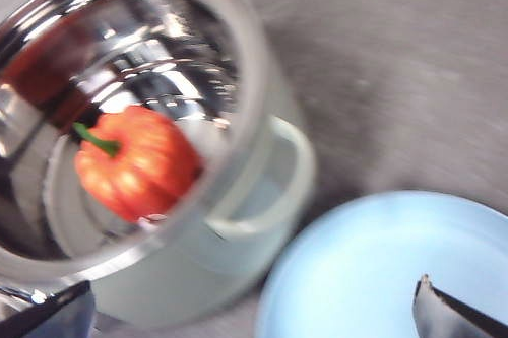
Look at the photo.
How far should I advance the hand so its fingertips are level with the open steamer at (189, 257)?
10.9 centimeters

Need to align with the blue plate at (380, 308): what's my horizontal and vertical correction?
Right by 8.5 centimeters, then down by 10.5 centimeters

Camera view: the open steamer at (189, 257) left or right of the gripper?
Left

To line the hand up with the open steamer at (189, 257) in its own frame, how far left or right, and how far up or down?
Left by 3.6 centimeters, then down by 4.6 centimeters

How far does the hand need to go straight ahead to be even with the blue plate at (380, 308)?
14.8 centimeters

